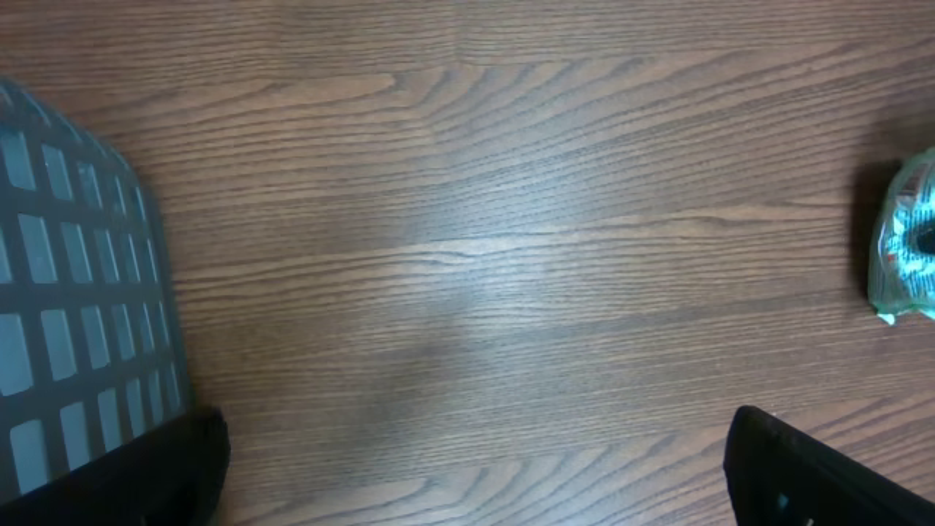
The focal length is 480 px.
gap fingertips the green packet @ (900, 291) (inches):
15
the grey basket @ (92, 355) side relative to gripper (left/right):
left
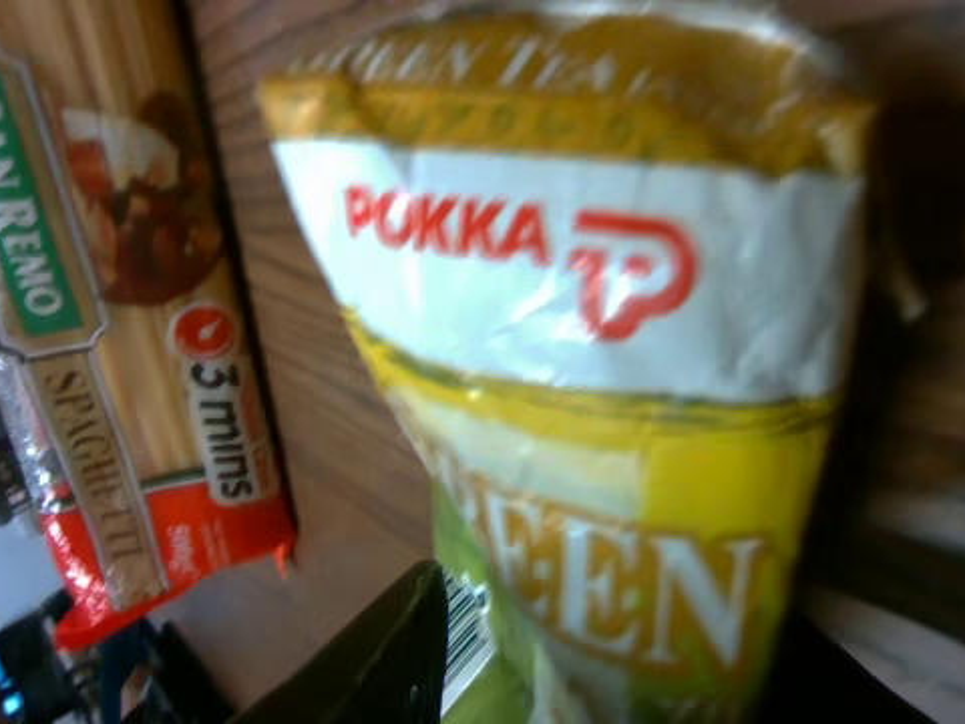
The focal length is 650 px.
gap fingertips the packet @ (89, 258) (inches):
7
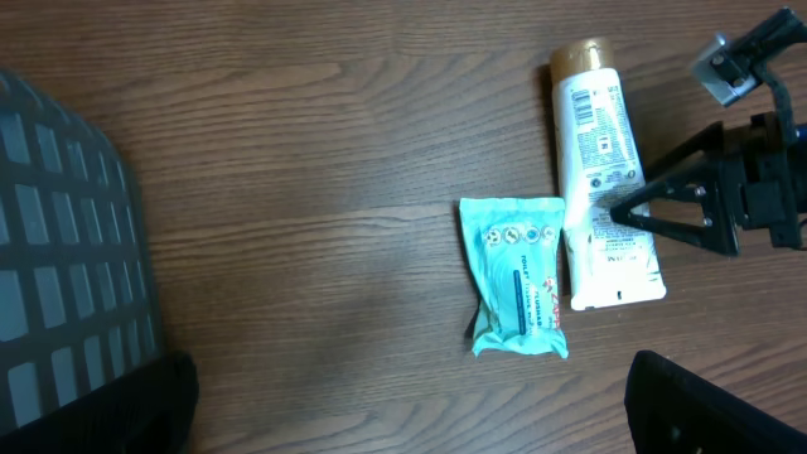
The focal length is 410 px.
gap fingertips the teal packet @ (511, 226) (inches):
10
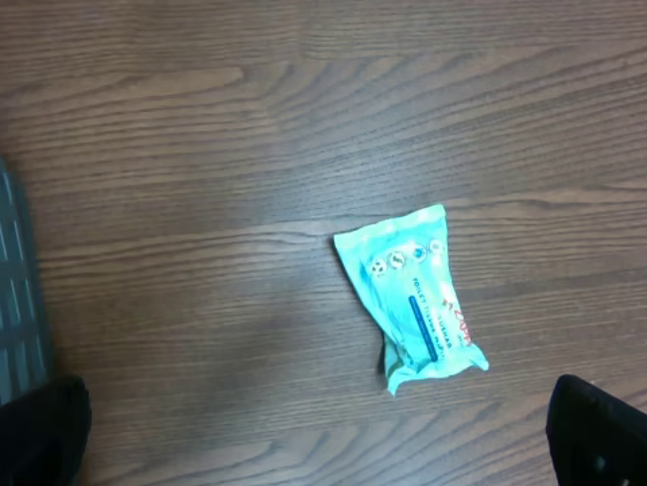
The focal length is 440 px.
gap fingertips the teal packet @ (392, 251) (inches):
9
